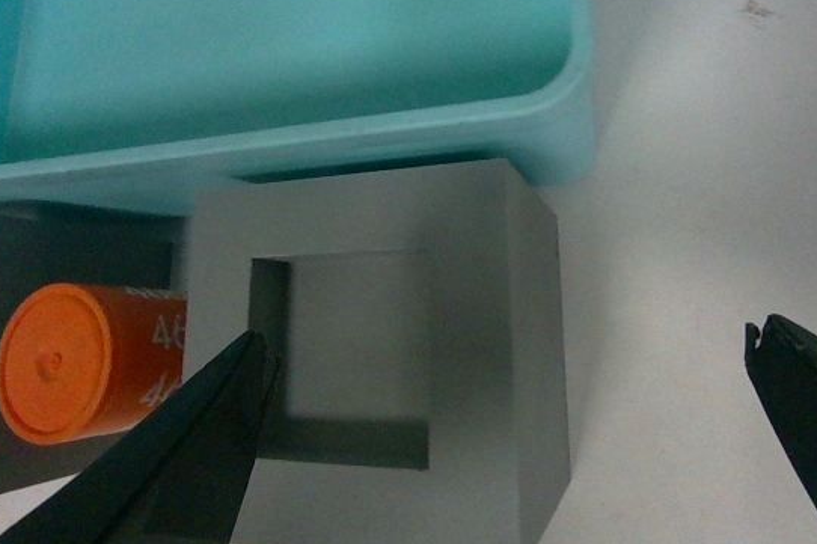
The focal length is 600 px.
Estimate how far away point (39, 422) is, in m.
0.174
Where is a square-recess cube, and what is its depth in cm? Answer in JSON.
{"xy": [400, 288], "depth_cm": 15.2}
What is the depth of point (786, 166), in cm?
19.6
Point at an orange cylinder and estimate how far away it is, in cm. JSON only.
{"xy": [89, 353], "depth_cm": 17.1}
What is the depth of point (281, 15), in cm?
27.0
